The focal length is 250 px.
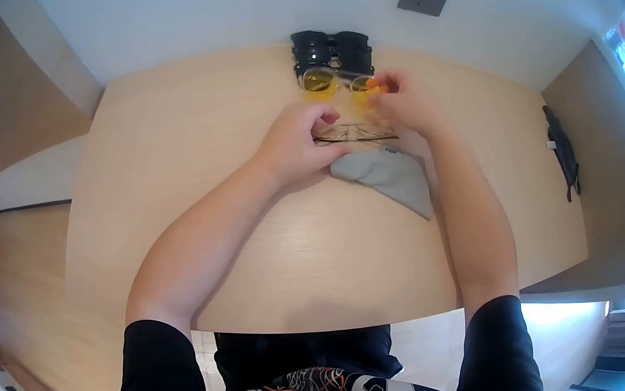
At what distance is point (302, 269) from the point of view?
0.31m

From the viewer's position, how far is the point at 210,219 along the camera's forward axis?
10.65 inches

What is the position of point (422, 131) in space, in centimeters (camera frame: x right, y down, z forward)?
(14.0, -8.3, 29.6)

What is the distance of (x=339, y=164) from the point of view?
0.34m

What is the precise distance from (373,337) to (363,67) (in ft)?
1.80

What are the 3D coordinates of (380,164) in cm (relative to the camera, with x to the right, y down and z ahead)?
(9.3, -4.4, 34.0)

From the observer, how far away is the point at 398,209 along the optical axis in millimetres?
341

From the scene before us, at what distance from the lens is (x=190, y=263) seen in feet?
0.80

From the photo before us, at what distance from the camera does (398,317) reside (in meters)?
0.30

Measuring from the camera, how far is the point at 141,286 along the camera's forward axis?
0.22 m

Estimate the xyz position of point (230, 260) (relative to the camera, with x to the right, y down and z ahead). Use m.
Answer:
(-0.099, 0.077, 0.288)

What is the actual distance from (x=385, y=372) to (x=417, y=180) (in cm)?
41.9

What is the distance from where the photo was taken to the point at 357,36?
1.374 ft

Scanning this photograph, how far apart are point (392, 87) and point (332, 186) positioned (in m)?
0.18

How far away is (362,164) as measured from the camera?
1.115 feet
